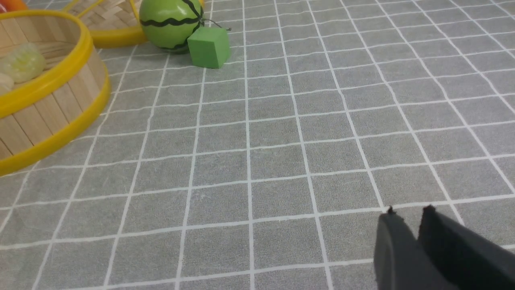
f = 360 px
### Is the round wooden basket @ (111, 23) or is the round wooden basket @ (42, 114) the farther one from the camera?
round wooden basket @ (111, 23)

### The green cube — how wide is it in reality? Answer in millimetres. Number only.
48

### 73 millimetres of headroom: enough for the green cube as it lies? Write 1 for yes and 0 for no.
1

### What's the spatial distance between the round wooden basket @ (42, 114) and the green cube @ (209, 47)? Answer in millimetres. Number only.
182

